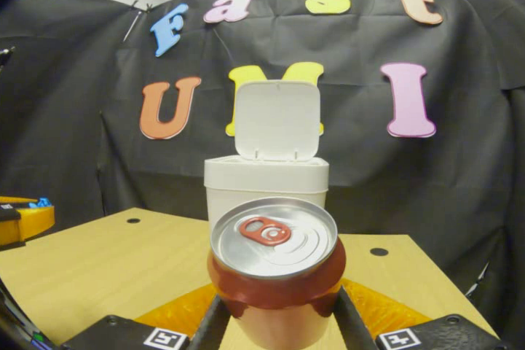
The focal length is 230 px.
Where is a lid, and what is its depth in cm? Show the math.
Location: (277, 120)
Opposite edges: (234, 120), (319, 120)
Span in pixels = 319 − 234 = 85 px
Physical span ≈ 18.6 cm
Depth = focal length × physical span ÷ span in pixels = 230 × 18.6 ÷ 85 = 50.3 cm
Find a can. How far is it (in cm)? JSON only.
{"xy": [277, 257], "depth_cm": 9.3}
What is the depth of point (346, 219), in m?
0.74
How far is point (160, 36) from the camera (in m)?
0.81
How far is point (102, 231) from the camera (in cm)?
58.5
